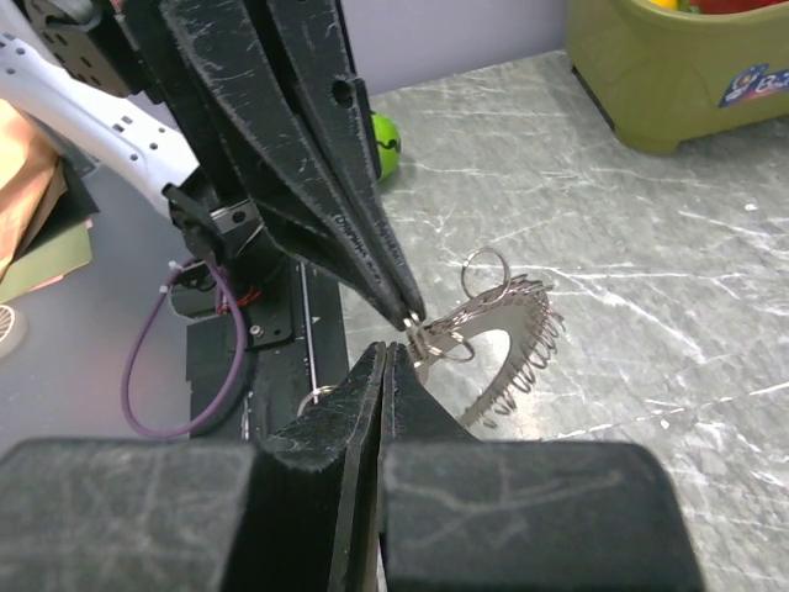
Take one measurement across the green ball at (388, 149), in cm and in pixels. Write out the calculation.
True size ≈ 6.2 cm
Edge pixels: (385, 116), (391, 173)
Size in the image = √((391 - 385)² + (173 - 116)²) = 57 px
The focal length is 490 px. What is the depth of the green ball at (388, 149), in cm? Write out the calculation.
Depth = focal length × true size / size in the image = 490 × 6.2 / 57 = 53.3 cm
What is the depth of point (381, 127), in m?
0.529
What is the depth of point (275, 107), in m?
0.153
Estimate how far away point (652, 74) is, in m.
0.462
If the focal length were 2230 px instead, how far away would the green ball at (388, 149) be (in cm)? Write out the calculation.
Depth = focal length × true size / size in the image = 2230 × 6.2 / 57 = 242.6 cm
